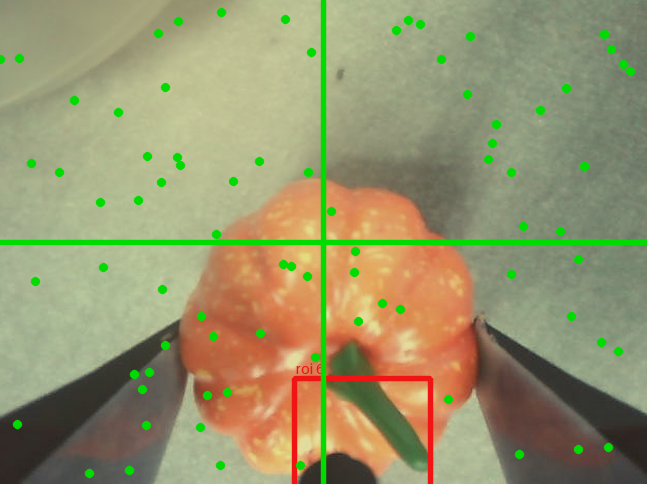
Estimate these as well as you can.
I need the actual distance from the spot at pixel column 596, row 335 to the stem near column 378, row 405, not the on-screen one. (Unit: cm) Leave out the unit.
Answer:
10.7
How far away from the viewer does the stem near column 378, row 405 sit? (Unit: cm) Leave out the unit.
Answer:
8.6
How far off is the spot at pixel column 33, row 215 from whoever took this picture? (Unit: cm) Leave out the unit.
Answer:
16.7
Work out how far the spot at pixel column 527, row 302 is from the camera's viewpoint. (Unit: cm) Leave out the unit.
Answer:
15.5
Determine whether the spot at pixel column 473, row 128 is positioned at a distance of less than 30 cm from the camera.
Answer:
yes
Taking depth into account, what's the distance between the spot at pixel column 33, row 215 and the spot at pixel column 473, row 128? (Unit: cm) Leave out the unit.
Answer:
15.3
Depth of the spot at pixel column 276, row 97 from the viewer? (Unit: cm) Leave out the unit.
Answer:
15.3
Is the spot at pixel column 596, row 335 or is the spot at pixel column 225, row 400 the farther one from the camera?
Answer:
spot at pixel column 596, row 335
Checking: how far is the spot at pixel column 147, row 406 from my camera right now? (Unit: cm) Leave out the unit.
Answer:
8.9
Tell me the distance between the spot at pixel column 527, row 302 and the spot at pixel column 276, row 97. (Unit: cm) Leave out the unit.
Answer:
10.7
